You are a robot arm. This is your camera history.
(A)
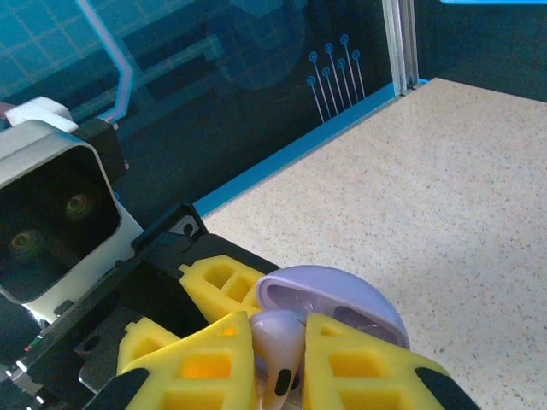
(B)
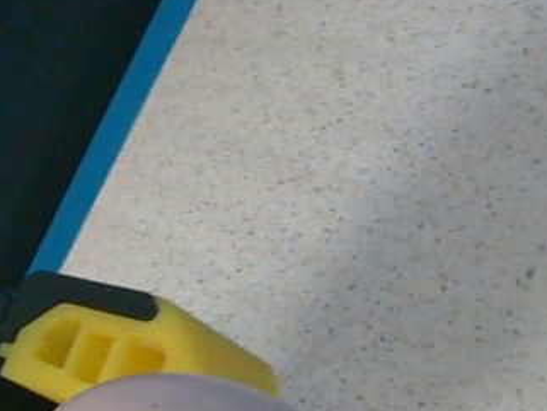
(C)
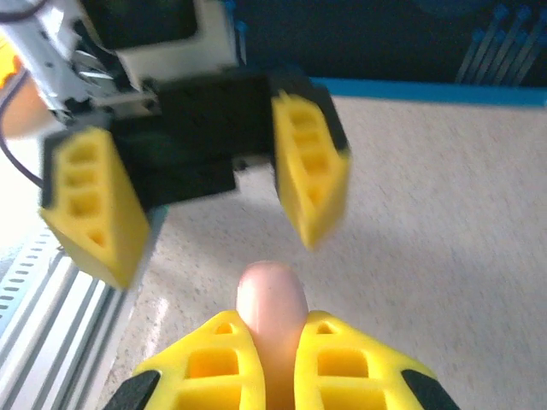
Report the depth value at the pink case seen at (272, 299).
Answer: Maybe 3.4 in.
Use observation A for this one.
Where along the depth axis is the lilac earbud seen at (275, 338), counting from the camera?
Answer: Looks like 3.1 in.
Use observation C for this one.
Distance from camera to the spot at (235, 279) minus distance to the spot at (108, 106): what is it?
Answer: The spot at (235, 279) sits 9.7 in further back.
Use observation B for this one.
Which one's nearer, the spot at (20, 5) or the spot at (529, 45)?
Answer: The spot at (529, 45) is nearer the lens.
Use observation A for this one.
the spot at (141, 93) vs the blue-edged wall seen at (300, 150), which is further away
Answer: I think the blue-edged wall seen at (300, 150).
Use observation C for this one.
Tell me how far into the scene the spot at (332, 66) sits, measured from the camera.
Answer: It's roughly 26.3 in from the lens.
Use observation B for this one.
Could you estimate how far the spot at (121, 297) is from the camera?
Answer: The camera is 5.4 in from the spot at (121, 297).
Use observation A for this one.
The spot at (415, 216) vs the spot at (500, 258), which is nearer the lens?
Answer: The spot at (500, 258), it seems.
